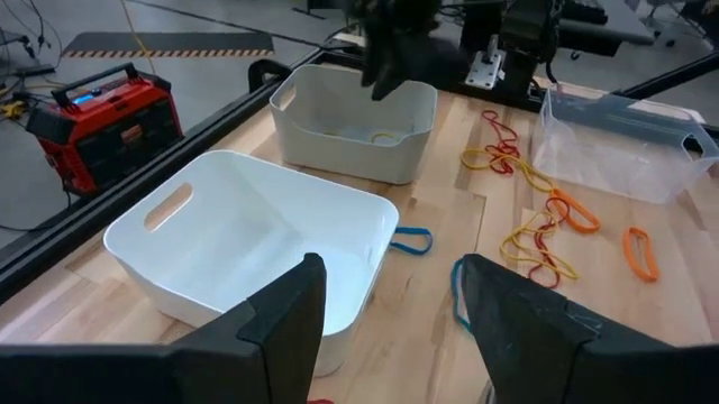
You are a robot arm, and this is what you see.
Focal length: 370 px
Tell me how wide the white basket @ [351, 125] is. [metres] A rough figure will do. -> About 0.18 m.
